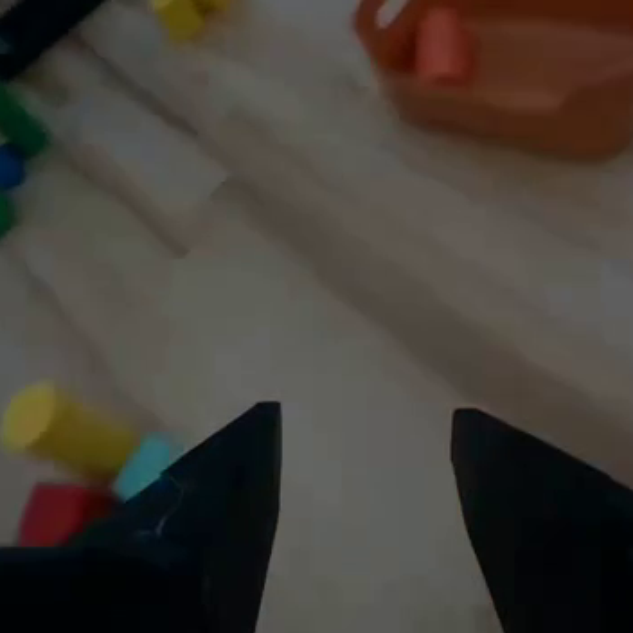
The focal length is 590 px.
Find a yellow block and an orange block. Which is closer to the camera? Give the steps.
Yellow block: at (51, 428), depth ~ 24.6 cm
Orange block: at (443, 35), depth ~ 32.3 cm
Depths: 24.6 < 32.3
Closer to the camera: yellow block
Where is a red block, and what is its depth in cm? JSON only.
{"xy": [67, 506], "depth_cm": 25.7}
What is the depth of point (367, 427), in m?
0.262
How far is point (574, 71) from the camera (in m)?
0.314
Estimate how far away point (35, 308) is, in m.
0.377
